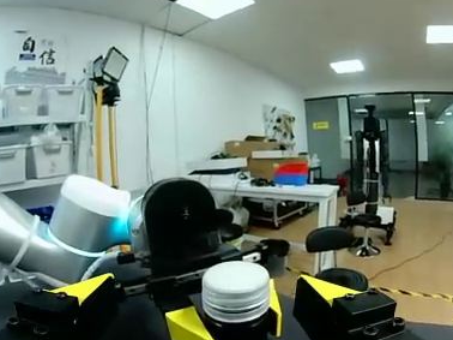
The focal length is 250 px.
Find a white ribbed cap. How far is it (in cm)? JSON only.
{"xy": [235, 286], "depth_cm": 12.6}
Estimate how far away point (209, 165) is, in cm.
227.3
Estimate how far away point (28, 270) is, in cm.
26.9
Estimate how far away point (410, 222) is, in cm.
259.1
